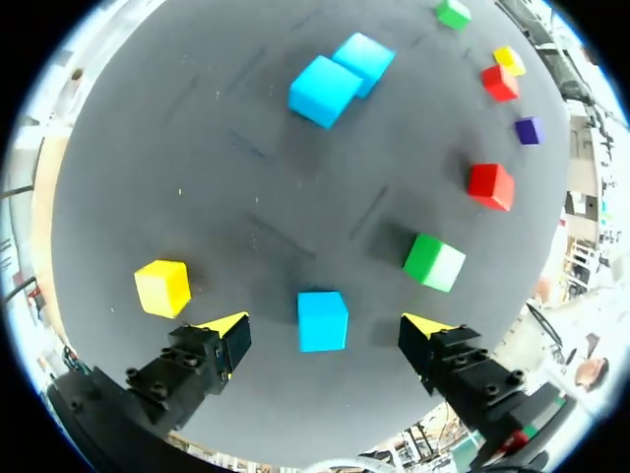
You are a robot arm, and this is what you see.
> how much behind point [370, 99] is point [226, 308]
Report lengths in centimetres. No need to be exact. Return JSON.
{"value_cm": 2}
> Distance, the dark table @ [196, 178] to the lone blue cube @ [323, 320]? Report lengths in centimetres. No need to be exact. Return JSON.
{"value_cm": 12}
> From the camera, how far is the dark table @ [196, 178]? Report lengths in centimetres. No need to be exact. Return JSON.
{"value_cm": 11}
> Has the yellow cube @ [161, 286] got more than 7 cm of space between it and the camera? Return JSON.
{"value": true}
